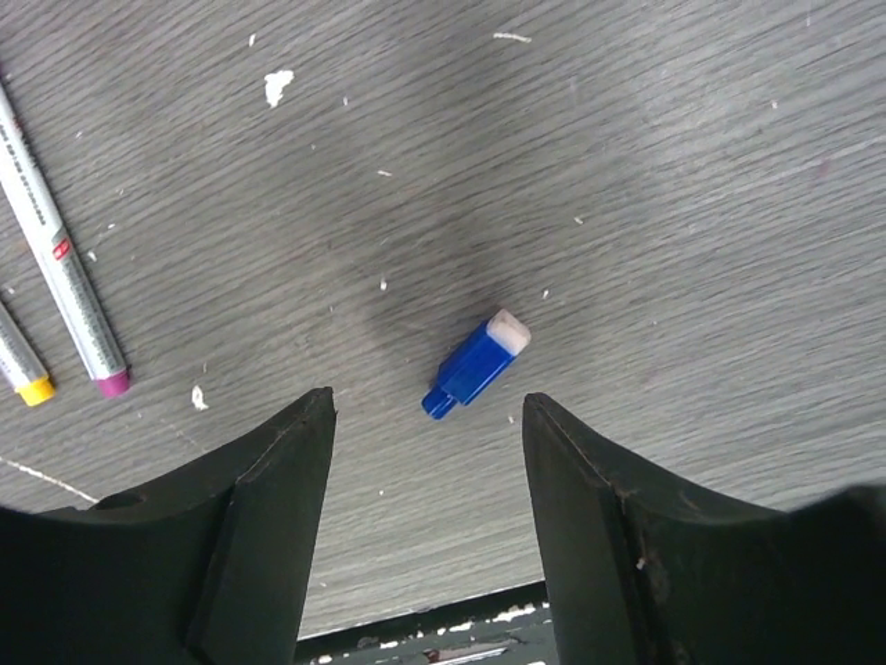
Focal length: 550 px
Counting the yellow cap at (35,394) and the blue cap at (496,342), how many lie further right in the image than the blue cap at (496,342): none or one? none
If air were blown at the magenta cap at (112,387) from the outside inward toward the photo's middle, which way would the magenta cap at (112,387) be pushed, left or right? right
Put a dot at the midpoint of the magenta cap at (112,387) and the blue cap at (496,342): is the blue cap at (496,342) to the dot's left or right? right
